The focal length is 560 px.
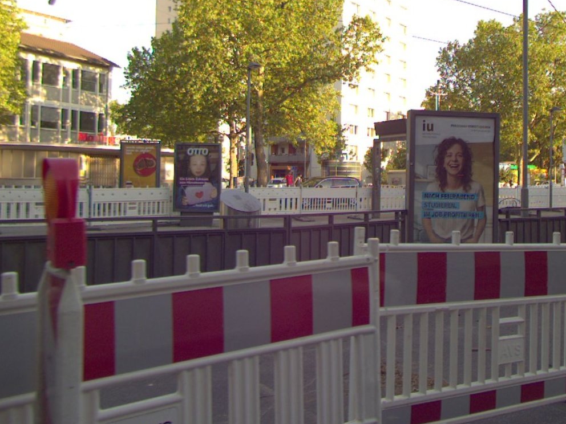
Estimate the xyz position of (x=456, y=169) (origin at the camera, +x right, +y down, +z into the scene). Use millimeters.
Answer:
(2441, -564, 7665)

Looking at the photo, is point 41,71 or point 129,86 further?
point 41,71

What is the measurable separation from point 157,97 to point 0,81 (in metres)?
12.5

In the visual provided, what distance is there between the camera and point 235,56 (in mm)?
36216

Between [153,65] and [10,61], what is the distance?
30.8 feet

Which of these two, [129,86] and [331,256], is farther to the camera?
[129,86]

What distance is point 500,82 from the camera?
49.7 m

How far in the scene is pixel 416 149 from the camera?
7618 millimetres

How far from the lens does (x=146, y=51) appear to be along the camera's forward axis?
143 feet

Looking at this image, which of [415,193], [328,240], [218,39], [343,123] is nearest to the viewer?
[328,240]

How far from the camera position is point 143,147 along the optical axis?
21.2 meters

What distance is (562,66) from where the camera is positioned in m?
47.2

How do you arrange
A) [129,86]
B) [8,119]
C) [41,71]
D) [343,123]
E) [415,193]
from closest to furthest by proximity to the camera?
1. [415,193]
2. [8,119]
3. [129,86]
4. [41,71]
5. [343,123]

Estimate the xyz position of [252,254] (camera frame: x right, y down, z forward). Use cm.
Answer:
(-29, 41, 588)

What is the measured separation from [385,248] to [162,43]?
39810 mm

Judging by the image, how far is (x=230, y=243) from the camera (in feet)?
19.1

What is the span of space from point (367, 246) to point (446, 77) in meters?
55.4

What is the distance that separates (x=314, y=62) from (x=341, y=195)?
65.2 feet

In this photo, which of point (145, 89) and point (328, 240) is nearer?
point (328, 240)

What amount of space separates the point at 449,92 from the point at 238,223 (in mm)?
56172

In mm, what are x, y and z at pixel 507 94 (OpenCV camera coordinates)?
(21155, -10595, 50379)

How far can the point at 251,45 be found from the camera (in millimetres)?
33747

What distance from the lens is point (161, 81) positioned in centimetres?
4511
